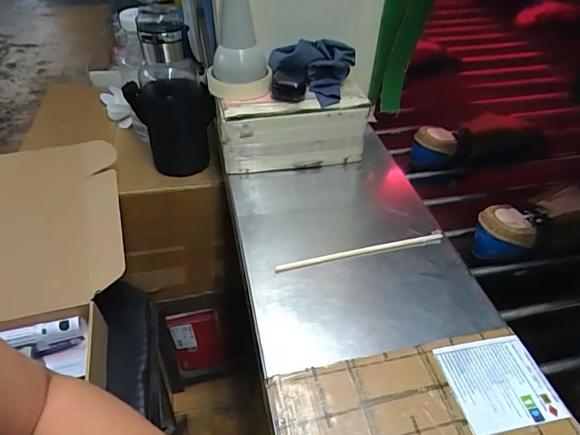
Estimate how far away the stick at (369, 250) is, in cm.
46.3
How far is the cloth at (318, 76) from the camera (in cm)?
54.5
